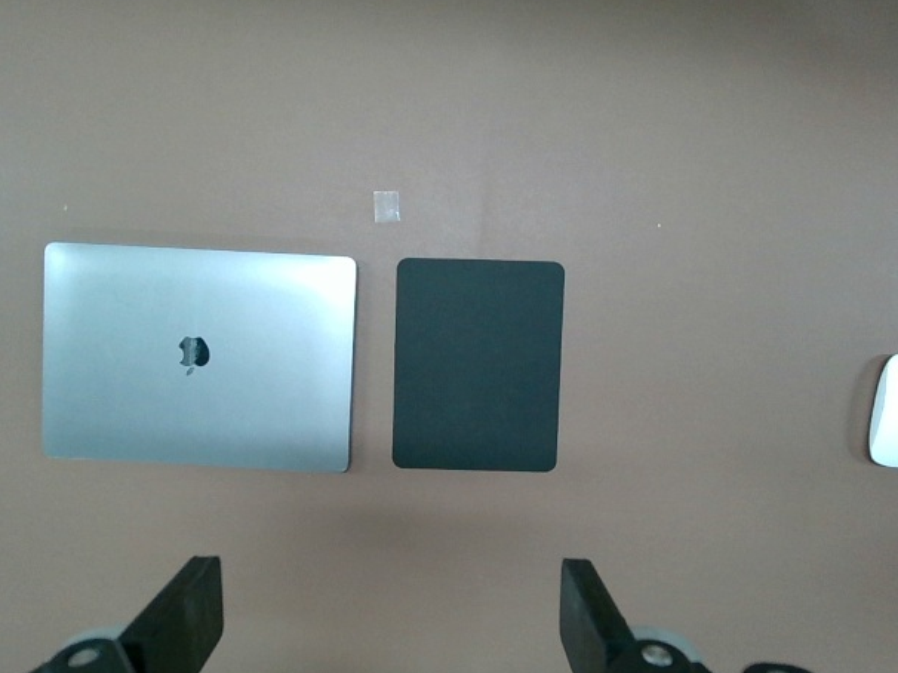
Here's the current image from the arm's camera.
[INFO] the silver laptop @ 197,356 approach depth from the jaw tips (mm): 395
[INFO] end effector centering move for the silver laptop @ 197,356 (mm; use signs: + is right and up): [-214, 26]
